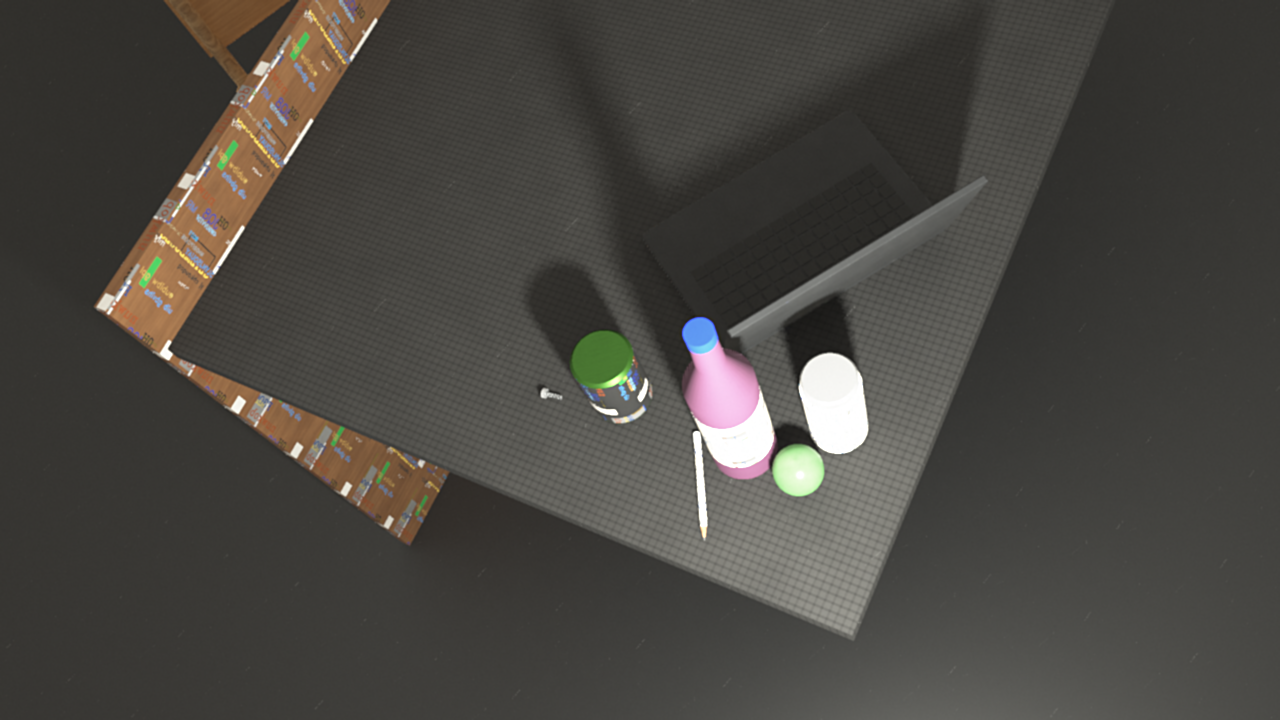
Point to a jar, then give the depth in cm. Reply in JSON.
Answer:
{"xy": [834, 402], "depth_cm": 128.1}

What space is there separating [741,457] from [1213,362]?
128.8 cm

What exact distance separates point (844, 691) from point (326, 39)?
4.434ft

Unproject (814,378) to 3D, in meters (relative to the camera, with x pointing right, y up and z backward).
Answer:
(0.182, -0.019, -1.297)

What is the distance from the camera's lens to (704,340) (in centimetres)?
116.0

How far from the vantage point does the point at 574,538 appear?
7.771 ft

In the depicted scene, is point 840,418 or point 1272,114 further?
point 1272,114

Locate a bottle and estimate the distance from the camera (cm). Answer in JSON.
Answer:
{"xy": [727, 404], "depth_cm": 124.0}

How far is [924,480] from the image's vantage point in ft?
7.440

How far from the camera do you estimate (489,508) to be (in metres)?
2.434

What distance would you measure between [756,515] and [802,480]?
7.7 cm

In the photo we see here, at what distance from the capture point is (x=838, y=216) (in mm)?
1519

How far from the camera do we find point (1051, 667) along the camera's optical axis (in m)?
2.084

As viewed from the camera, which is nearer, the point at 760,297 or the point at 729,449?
the point at 729,449

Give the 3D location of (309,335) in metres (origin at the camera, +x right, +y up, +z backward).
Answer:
(-0.433, 0.032, -1.631)

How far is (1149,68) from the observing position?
8.304ft

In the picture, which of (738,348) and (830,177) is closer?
(738,348)

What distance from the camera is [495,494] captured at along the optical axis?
8.019 ft

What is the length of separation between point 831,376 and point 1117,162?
1.439 m
